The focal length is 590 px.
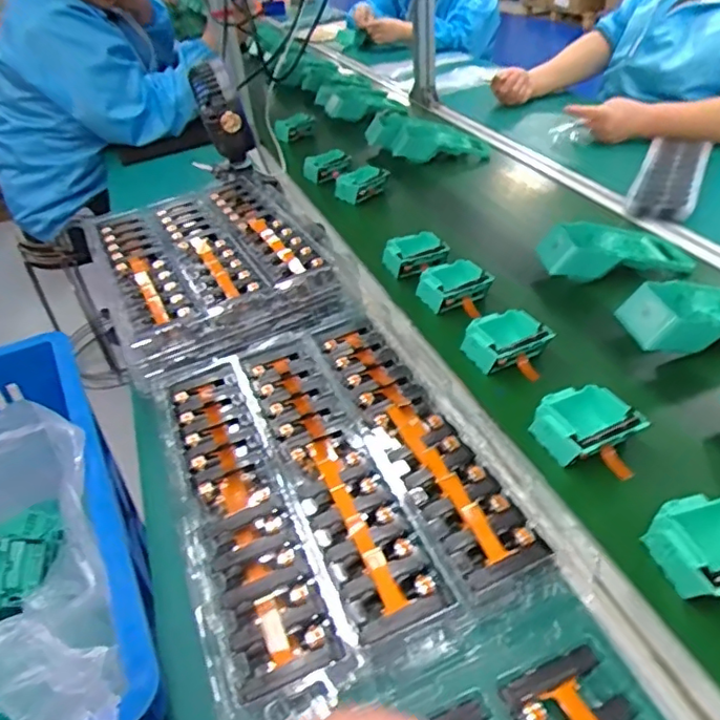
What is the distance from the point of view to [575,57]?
1419 millimetres

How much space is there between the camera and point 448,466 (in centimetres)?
49.3

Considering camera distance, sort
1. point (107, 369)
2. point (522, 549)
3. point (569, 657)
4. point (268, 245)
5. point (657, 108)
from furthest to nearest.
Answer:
1. point (107, 369)
2. point (657, 108)
3. point (268, 245)
4. point (522, 549)
5. point (569, 657)

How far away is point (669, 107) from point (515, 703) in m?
1.08

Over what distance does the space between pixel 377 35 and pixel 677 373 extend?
1780 mm

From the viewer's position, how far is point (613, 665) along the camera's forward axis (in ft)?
1.25

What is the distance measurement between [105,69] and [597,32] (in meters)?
1.18

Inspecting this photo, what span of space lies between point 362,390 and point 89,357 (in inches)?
71.31

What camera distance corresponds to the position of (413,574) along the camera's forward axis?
42.6 cm

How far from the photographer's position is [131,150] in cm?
135.2

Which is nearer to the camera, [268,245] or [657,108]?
[268,245]

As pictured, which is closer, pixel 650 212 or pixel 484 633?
pixel 484 633

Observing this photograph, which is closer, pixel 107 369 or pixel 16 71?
pixel 16 71

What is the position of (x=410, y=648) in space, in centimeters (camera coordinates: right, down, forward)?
(3.4, 19.2, 39.1)

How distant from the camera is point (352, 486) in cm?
49.7

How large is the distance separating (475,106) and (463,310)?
84.3cm

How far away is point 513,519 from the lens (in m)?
0.45

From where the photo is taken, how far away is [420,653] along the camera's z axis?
390 mm

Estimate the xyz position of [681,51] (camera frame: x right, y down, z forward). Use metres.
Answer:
(0.631, -0.604, 1.149)

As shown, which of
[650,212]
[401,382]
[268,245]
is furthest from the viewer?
[650,212]

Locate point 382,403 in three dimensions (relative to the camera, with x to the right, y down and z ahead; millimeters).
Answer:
(22, 42, 565)

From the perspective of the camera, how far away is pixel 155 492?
539mm

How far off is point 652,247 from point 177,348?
2.116 ft
